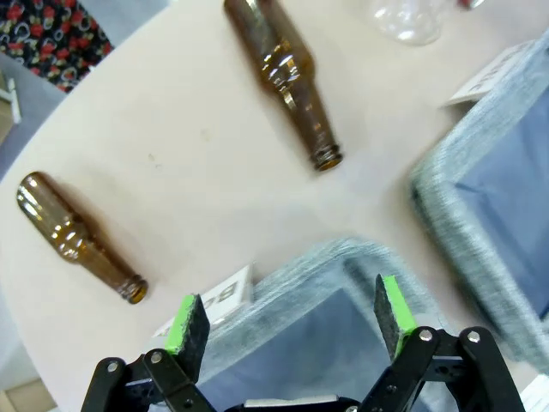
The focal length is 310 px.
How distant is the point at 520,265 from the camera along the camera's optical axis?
22.0 centimetres

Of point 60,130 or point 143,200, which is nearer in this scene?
point 143,200

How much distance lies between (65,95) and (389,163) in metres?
1.748

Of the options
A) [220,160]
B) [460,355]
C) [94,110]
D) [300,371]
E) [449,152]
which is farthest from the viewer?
[94,110]

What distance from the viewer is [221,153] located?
0.279m

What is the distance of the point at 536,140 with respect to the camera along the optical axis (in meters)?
0.228

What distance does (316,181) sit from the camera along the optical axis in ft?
0.863

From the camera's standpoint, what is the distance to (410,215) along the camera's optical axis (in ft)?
0.814

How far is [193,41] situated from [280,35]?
12.1 centimetres

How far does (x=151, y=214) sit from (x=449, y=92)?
31.2 cm

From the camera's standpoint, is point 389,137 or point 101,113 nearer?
point 389,137

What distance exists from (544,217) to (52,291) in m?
0.537

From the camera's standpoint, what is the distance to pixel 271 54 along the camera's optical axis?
234 millimetres

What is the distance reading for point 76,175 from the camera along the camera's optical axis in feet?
0.993

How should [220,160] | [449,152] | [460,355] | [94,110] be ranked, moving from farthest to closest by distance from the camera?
[94,110]
[220,160]
[449,152]
[460,355]

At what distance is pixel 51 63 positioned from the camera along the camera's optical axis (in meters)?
0.793

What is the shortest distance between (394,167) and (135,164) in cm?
24.7

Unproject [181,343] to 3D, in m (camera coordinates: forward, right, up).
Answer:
(0.103, -0.034, -0.049)

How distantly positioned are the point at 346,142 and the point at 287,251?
0.107 meters

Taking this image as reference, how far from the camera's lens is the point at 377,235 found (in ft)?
0.822

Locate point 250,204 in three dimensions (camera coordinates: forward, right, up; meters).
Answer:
(0.269, -0.022, 0.005)

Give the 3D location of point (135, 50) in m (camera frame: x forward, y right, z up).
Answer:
(0.311, -0.166, 0.191)

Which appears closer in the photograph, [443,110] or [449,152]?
[449,152]
